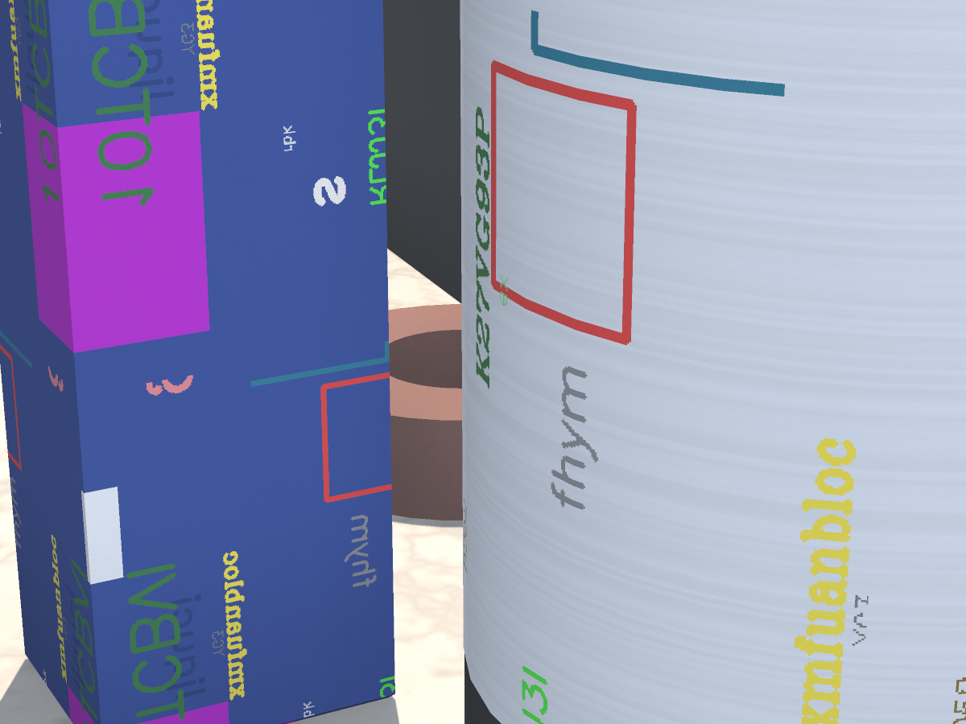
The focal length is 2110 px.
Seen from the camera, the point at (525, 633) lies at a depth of 8.6 inches.
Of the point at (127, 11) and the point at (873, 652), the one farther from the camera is the point at (127, 11).
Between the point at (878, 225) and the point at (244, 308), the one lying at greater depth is the point at (244, 308).
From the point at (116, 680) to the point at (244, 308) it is 2.2 inches.
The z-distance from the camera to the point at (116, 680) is 11.4 inches.
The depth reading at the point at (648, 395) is 7.7 inches.
